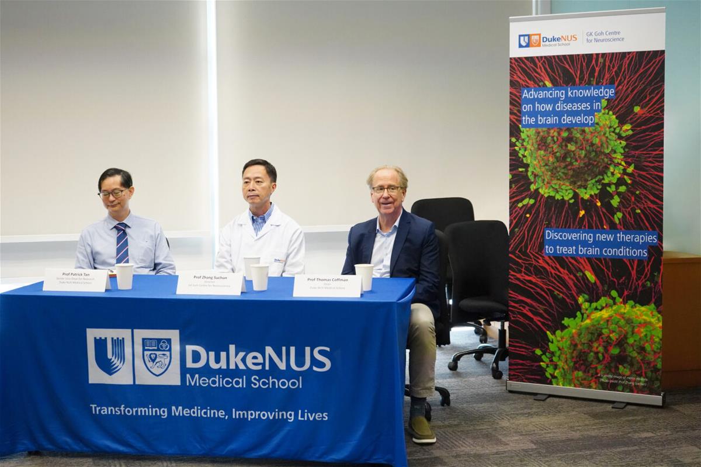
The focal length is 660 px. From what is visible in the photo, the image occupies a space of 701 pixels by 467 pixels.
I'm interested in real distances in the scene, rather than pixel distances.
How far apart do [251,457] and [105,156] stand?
321cm

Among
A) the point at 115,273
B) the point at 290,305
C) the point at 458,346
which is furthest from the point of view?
the point at 458,346

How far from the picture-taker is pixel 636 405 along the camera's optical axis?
3506 mm

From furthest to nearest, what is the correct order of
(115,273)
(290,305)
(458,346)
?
(458,346) > (115,273) > (290,305)

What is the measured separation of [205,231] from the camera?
17.4 feet

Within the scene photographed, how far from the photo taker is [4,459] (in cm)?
276

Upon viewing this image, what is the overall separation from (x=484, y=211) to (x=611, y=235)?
2355 mm

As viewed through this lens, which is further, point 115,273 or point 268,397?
point 115,273

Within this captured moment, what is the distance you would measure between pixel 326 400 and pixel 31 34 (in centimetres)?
390

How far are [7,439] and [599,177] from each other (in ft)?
10.0

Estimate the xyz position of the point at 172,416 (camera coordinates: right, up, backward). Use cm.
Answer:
(-72, -74, -268)

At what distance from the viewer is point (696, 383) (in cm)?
390

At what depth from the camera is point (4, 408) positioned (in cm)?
269

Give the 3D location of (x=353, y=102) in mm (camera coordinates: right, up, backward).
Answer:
(22, 1088, -5504)

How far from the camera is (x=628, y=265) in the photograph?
3.49 metres

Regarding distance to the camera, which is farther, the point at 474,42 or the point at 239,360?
the point at 474,42

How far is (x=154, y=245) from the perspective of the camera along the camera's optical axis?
366cm

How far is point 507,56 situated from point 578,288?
2913 millimetres

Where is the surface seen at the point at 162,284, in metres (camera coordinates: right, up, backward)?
(-0.83, -0.23, -2.91)

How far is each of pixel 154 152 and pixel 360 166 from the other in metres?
1.67

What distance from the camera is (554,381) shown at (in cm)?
365

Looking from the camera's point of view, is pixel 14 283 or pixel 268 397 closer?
pixel 268 397

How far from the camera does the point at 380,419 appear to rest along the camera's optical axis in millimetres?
2570
